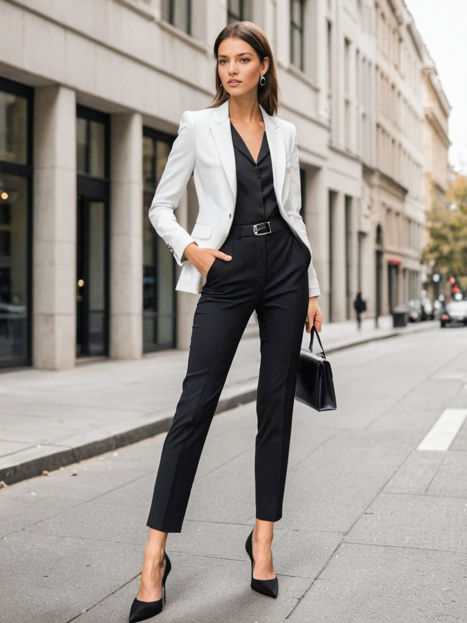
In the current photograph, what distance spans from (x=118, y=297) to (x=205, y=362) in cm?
1268

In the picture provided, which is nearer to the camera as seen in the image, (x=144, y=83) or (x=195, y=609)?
(x=195, y=609)

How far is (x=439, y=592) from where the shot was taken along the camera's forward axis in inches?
138

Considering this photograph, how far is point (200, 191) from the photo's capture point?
337 cm

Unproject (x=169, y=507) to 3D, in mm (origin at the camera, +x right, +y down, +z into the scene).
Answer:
(-237, 729, 3258)

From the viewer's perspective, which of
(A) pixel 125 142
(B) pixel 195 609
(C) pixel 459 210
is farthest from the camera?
(C) pixel 459 210

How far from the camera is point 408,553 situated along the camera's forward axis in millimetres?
4094

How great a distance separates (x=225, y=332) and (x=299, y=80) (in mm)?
24166

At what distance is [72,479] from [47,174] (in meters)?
8.40

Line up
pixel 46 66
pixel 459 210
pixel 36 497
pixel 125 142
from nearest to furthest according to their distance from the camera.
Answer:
pixel 36 497, pixel 46 66, pixel 125 142, pixel 459 210

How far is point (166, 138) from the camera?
18.2 meters

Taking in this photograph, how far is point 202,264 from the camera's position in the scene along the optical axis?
325 centimetres

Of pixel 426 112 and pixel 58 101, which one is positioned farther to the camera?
pixel 426 112

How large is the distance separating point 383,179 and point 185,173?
4385 centimetres

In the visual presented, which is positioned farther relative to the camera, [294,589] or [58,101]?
[58,101]

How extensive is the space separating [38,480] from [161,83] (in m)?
12.2

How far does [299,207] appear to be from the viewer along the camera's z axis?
11.4 feet

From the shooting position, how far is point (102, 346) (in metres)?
15.9

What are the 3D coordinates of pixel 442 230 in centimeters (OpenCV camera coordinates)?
(1524, -590, 6356)

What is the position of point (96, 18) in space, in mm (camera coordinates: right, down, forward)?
(-2301, -4936, 14734)

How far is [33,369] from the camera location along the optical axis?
13633 mm

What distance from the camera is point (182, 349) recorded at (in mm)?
18312

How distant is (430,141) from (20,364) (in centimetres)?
6479
